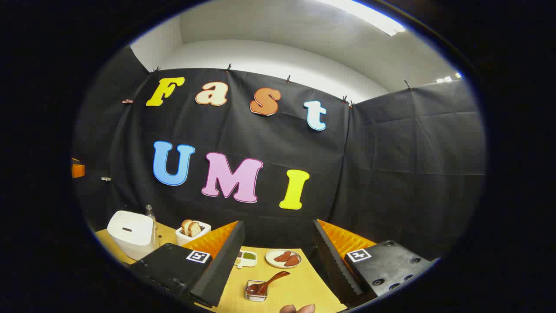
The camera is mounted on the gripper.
How far does point (248, 204) lie from the point of view of this shot in cm?
About 81.4cm from the camera.
What's the camera's distance to point (192, 198) in cm?
Approximately 73.9cm.
What distance separates point (227, 73) from the camera in cm?
Somewhere near 90.1cm.
Estimate depth: point (283, 72). Answer in cm.
Roughly 111.8cm from the viewpoint.
From the camera's point of view, which is nearer: point (225, 222) or point (360, 131)?
Point (225, 222) is nearer the lens.
